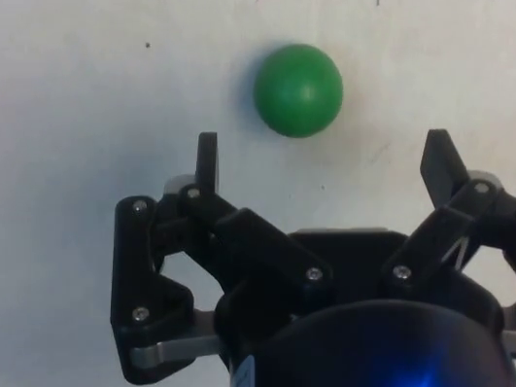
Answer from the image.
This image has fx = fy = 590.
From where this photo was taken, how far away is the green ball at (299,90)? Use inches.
Its depth is about 10.6 inches.
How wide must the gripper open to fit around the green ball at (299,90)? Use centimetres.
About 4.2 centimetres, judging by the image.
